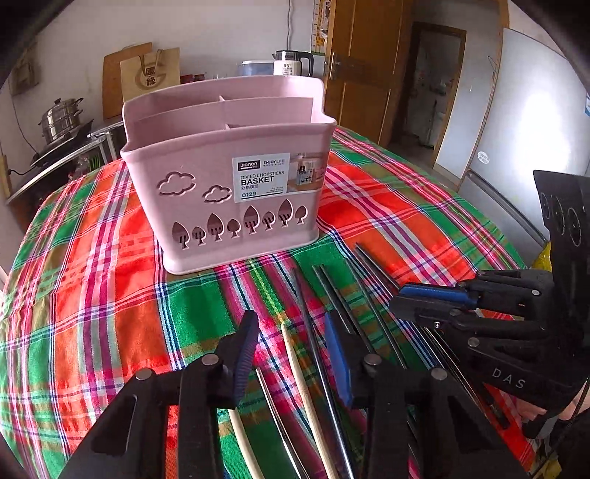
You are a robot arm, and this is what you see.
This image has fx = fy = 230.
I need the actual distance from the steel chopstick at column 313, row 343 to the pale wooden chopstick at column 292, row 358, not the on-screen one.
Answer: 1.8 cm
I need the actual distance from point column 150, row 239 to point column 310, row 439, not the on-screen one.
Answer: 22.2 cm
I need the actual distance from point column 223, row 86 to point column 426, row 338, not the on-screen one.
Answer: 27.7 cm
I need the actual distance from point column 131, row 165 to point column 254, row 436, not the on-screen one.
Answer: 17.7 cm
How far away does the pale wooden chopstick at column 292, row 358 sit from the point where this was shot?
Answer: 13.4 cm
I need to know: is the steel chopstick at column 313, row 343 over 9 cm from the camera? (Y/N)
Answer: Y
